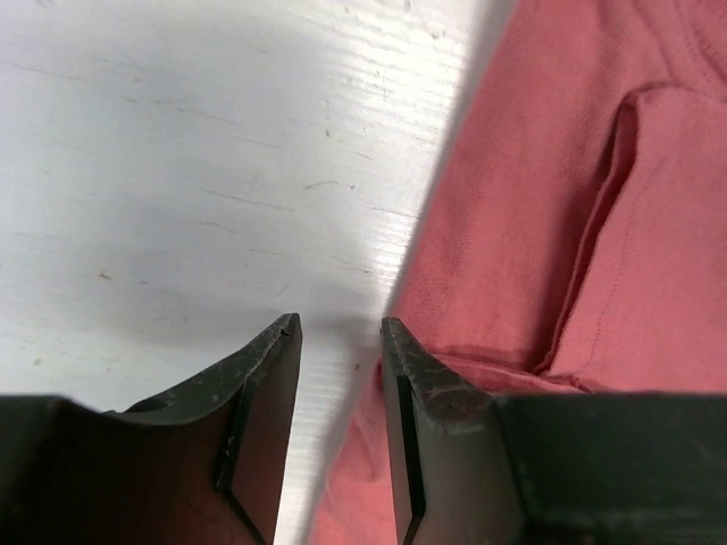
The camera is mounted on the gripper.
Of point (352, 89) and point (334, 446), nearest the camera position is point (352, 89).
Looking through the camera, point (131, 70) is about 12.6 cm away.
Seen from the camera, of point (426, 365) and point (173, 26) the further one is point (173, 26).
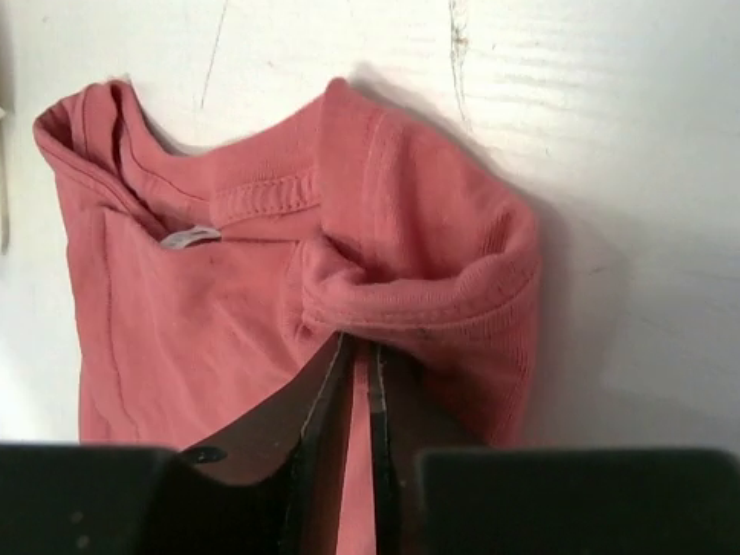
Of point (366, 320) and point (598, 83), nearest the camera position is point (598, 83).
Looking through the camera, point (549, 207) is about 10.9 cm away.
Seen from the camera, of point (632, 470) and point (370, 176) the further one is point (370, 176).
